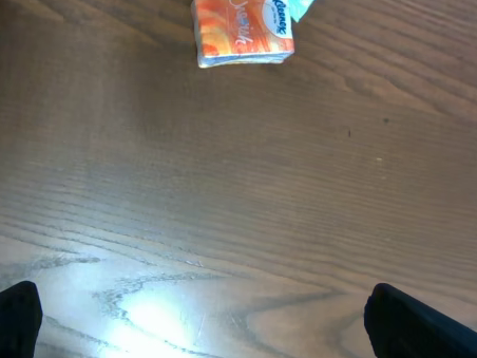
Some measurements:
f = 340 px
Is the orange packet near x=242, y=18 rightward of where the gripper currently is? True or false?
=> True
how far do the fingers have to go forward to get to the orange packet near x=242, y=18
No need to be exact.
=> 21 centimetres
